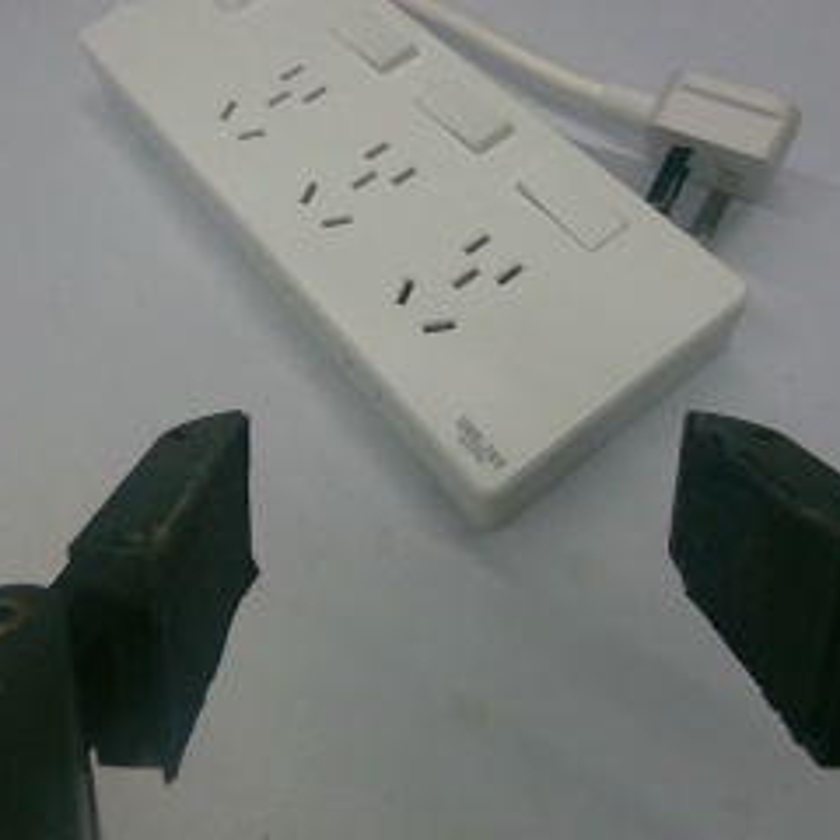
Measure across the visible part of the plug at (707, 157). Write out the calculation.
Real size ≈ 3.3 cm
Endpoints: (649, 138), (768, 178)
Size in the image = √((768 − 649)² + (178 − 138)²) = 126 px
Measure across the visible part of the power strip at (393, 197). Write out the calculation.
Real size ≈ 8.7 cm
Endpoints: (282, 295), (509, 97)
Size in the image = √((509 − 282)² + (295 − 97)²) = 301 px
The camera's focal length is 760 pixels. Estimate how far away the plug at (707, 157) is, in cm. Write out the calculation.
Depth = focal length × real size ÷ size in the image = 760 × 3.3 ÷ 126 = 19.9 cm
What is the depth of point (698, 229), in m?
0.21
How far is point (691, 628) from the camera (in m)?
0.17
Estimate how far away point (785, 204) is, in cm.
22.1
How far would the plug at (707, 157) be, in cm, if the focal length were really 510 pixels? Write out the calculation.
Depth = focal length × real size ÷ size in the image = 510 × 3.3 ÷ 126 = 13.4 cm
